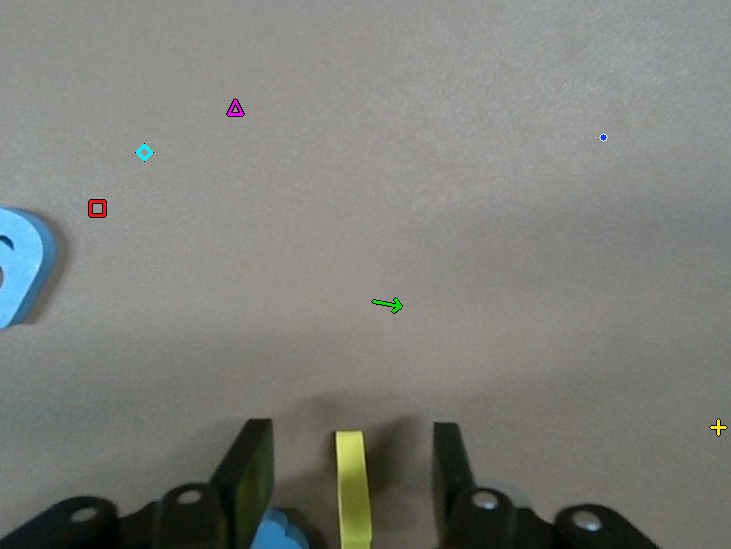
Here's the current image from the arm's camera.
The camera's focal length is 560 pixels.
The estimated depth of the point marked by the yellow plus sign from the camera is 18.6 cm.
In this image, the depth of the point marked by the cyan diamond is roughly 17.1 cm.
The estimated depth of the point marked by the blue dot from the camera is 17.7 cm.
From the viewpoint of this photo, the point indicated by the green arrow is 17.8 cm away.
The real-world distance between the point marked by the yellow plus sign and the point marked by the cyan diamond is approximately 20.8 cm.
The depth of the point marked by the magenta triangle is 17.1 cm.
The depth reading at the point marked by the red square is 17.2 cm.
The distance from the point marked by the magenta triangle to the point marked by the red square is 5.2 cm.
